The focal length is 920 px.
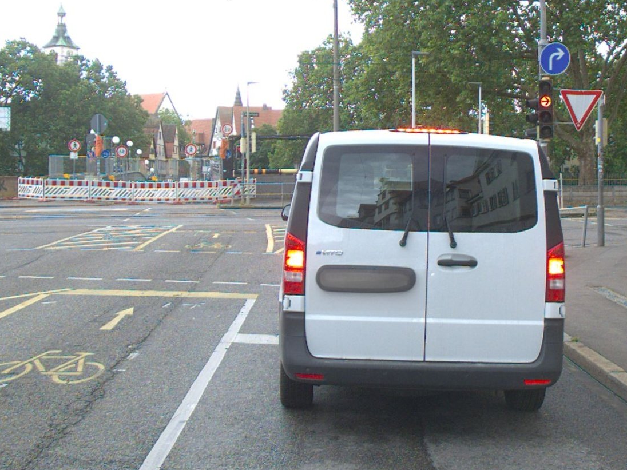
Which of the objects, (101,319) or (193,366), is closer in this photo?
(193,366)

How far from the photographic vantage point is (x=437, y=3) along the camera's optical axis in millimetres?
40972

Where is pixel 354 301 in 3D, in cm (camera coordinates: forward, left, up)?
(569, -26, -39)

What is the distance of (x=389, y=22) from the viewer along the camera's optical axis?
44.1 meters

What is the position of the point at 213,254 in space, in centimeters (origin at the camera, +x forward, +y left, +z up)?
(1808, 192, -36)

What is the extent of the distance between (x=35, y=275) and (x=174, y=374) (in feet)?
23.8

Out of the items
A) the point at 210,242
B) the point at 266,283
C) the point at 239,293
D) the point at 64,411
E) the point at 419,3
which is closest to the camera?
the point at 64,411

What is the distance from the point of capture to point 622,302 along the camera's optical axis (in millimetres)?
11627

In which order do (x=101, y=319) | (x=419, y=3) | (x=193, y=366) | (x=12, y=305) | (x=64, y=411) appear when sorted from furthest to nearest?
(x=419, y=3)
(x=12, y=305)
(x=101, y=319)
(x=193, y=366)
(x=64, y=411)

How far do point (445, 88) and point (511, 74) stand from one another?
148 inches

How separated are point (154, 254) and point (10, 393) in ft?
36.5

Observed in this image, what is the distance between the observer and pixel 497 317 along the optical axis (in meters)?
5.68

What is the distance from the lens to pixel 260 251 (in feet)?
62.4

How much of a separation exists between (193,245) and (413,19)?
2637cm

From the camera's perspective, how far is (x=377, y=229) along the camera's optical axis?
5.63m

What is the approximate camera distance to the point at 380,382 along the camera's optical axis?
5.63 meters

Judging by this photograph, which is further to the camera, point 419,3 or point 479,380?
point 419,3

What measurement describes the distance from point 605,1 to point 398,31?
581 inches

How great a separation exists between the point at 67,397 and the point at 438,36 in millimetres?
36779

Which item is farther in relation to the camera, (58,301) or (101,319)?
(58,301)

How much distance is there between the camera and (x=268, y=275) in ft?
48.8

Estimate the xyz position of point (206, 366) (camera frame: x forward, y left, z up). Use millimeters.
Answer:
(8051, 908, -1074)

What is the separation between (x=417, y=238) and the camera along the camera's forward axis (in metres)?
5.61
